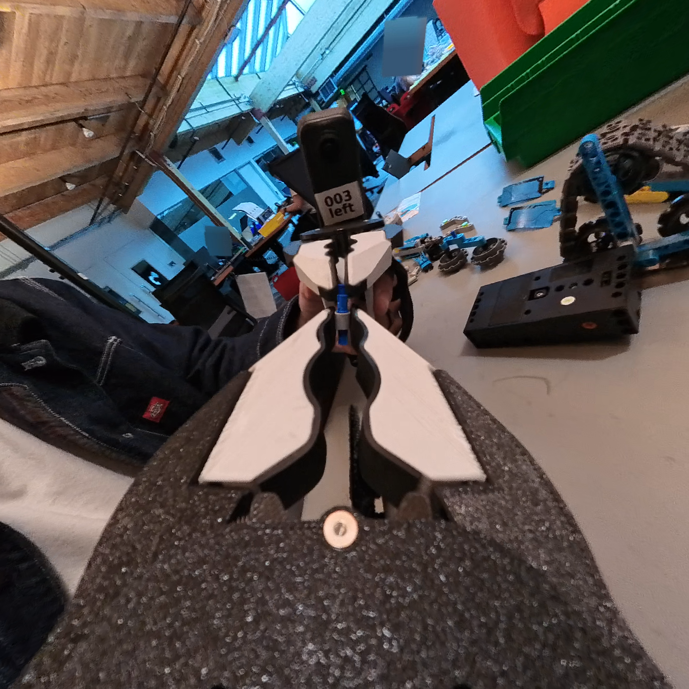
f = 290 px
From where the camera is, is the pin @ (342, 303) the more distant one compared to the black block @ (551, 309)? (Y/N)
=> N.
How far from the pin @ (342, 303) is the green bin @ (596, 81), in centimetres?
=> 47.0 centimetres.
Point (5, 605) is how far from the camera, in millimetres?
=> 249 millimetres.
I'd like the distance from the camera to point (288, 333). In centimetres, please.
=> 36.8 centimetres.
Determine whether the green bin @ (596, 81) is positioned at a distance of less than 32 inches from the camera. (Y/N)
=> Y.
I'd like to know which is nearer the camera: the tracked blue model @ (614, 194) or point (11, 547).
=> The tracked blue model @ (614, 194).
